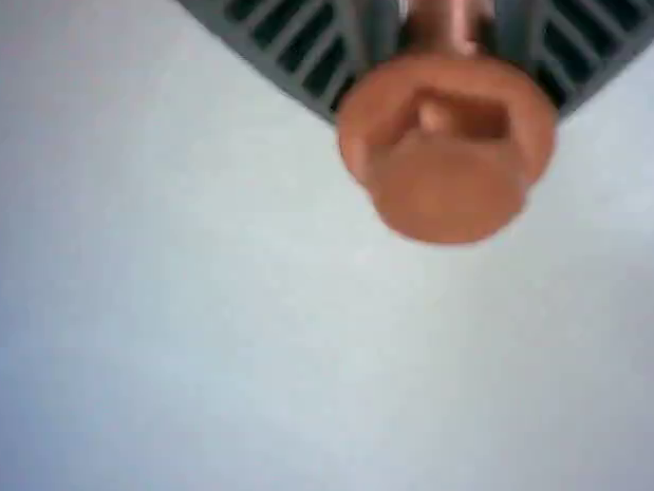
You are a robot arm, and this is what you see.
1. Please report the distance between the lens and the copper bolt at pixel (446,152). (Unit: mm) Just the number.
72
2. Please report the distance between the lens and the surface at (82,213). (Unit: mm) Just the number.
131
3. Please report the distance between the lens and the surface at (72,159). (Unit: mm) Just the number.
122
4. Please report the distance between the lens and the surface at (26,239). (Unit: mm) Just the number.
135
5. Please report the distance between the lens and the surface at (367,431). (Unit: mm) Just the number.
181
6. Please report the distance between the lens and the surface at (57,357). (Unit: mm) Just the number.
160
